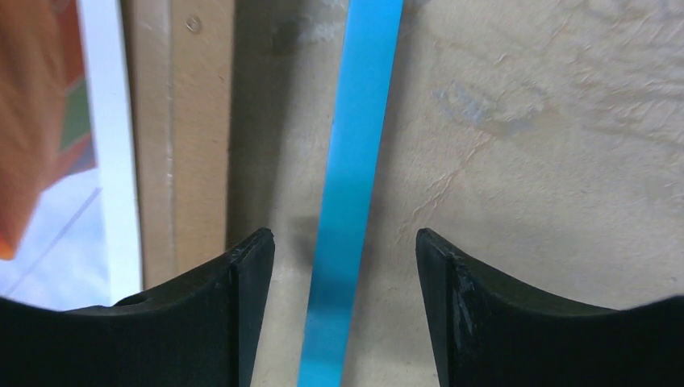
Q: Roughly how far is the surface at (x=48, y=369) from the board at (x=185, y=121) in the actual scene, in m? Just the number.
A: 0.097
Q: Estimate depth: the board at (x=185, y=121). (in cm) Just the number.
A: 12.3
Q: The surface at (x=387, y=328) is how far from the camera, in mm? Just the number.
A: 172
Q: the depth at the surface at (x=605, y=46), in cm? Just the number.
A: 14.0
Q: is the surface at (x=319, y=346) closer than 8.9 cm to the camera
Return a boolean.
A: false
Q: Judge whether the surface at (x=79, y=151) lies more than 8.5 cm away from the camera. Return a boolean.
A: true
